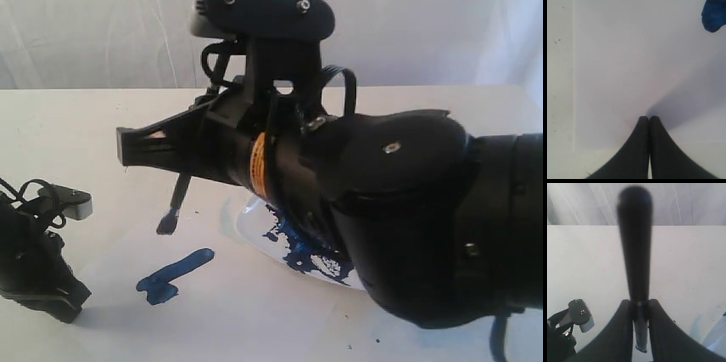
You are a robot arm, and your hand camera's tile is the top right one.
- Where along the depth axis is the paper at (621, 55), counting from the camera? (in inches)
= 4.5
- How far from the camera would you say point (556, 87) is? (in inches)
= 4.4
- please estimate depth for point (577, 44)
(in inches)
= 4.2
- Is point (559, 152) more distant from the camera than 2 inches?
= yes
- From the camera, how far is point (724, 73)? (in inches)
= 5.1
